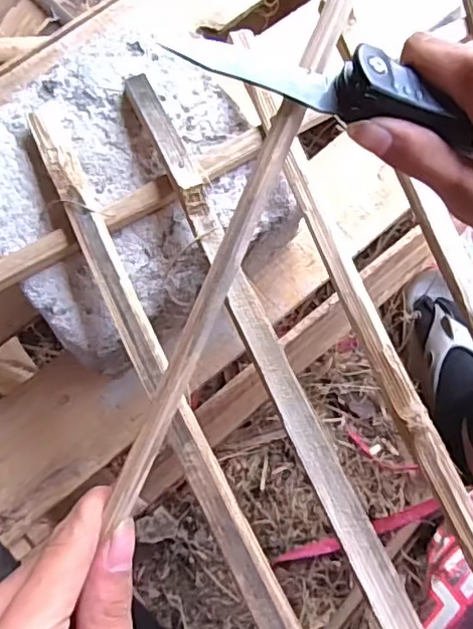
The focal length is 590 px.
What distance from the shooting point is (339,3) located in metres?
0.237

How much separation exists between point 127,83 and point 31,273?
0.144 m

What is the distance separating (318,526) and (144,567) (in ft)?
0.716

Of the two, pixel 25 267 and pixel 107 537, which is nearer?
pixel 107 537

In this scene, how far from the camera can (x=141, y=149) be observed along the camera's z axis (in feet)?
1.323

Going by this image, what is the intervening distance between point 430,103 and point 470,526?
221mm

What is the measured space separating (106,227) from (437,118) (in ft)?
0.715

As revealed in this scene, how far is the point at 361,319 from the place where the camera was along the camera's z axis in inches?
13.61

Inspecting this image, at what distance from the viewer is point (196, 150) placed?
0.401m

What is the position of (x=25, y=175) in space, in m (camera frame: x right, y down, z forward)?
(-0.140, -0.095, 0.401)

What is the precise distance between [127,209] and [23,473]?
0.211m

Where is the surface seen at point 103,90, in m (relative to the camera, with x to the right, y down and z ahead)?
(-0.094, -0.159, 0.415)

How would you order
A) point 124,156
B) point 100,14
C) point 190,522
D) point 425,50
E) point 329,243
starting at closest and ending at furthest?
point 425,50, point 329,243, point 124,156, point 100,14, point 190,522

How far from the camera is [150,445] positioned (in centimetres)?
23.8

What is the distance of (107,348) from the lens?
37.8cm

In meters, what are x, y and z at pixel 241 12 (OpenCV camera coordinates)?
(0.005, -0.283, 0.532)

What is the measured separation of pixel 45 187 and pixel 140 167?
0.205 feet

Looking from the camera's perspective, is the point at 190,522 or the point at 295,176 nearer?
the point at 295,176

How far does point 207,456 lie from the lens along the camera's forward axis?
0.323 m

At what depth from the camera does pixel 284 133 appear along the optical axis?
0.238m

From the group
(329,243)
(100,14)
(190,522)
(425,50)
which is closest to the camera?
(425,50)

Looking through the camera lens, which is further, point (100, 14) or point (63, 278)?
point (100, 14)

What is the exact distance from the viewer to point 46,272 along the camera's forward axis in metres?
0.386
